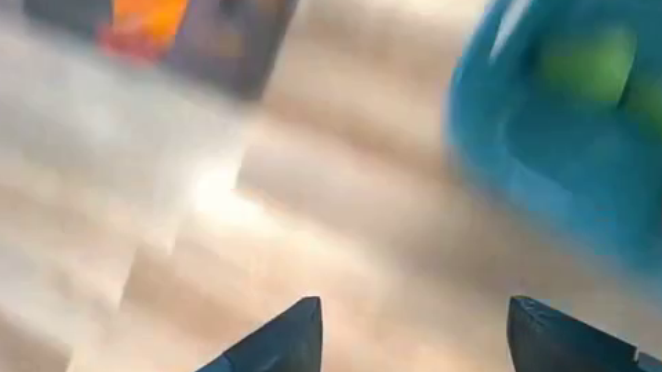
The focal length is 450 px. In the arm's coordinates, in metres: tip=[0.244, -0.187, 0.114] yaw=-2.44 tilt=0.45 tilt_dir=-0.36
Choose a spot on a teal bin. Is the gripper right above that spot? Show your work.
Teal bin: pixel (650, 156)
Spot straight below the gripper: (458, 280)
Error right in the picture ~ 0.089 m
Error up in the picture ~ 0.059 m
Picture right, in the arm's axes = (cos(yaw), sin(yaw)) = (cos(-2.44), sin(-2.44)) = (-0.764, -0.645)
Picture up, in the arm's axes = (-sin(yaw), cos(yaw)) = (0.645, -0.764)
Move = error right * picture right + error up * picture up = 0.089 * (-0.764, -0.645) + 0.059 * (0.645, -0.764) = (-0.030, -0.102) m
Target = tip + move = (0.244, -0.187) + (-0.030, -0.102) = (0.214, -0.289) m
Distance to move = sqrt((-0.030)**2 + (-0.102)**2) = 0.106 m
Lined up (within 0.02 m)? 0.106 >= 0.02, so no
